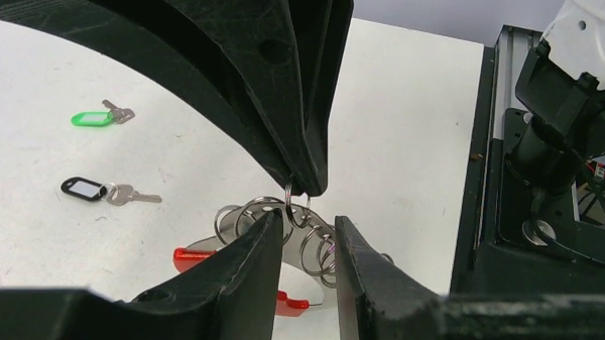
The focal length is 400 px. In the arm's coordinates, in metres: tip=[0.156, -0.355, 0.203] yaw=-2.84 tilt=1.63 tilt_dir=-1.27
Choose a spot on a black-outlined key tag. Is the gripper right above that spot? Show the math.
Black-outlined key tag: pixel (87, 190)
Spot straight below the gripper: (306, 222)
Offset right in the picture ~ -0.220 m
Offset up in the picture ~ 0.159 m
Picture right, in the arm's axes = (cos(yaw), sin(yaw)) = (cos(-2.84), sin(-2.84)) = (-0.955, -0.297)
Picture up, in the arm's axes = (-sin(yaw), cos(yaw)) = (0.297, -0.955)
Move = offset right * picture right + offset up * picture up = -0.220 * (-0.955, -0.297) + 0.159 * (0.297, -0.955) = (0.257, -0.087) m
Goal = tip + move = (0.156, -0.355) + (0.257, -0.087) = (0.413, -0.442) m
Length of the move = sqrt(0.257**2 + (-0.087)**2) = 0.271 m
Lined up (within 0.02 m)? 0.271 >= 0.02, so no
